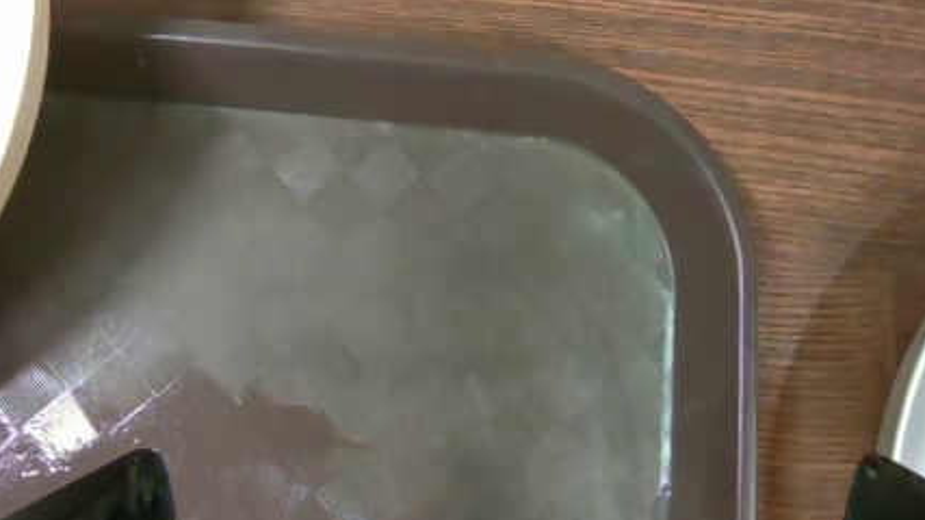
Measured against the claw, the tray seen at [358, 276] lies left.
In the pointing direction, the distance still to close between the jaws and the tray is 67 mm.
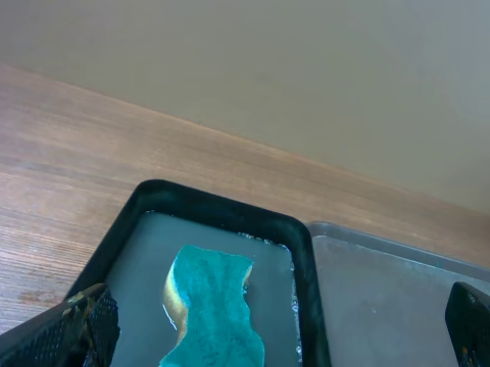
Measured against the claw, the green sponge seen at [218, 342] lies left.
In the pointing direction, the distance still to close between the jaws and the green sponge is 85 mm.
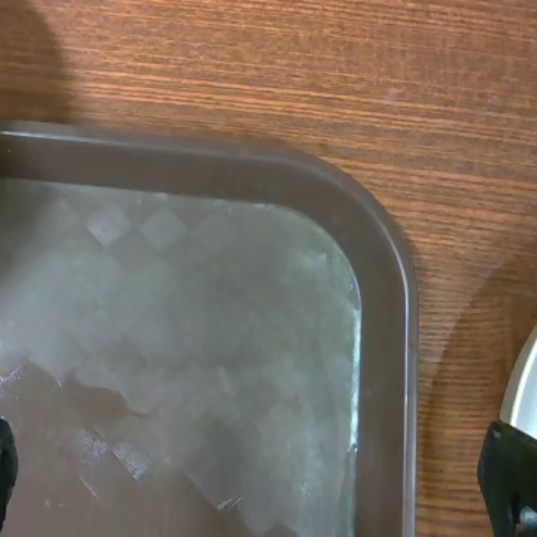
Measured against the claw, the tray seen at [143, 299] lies left.
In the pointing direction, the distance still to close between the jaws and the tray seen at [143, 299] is 67 mm.
